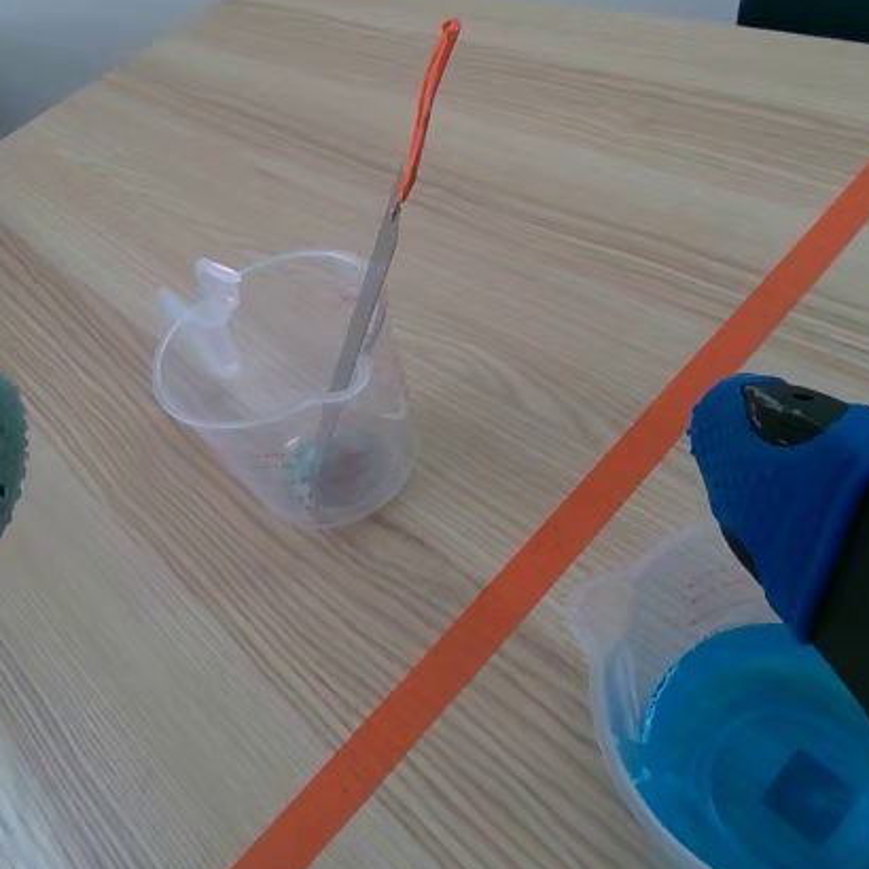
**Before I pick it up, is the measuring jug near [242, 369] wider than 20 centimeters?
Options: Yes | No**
No

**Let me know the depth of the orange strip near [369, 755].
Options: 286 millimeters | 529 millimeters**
286 millimeters

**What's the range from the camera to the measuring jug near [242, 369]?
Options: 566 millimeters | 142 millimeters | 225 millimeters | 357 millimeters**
357 millimeters

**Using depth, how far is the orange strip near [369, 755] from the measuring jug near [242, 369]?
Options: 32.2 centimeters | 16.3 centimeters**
16.3 centimeters

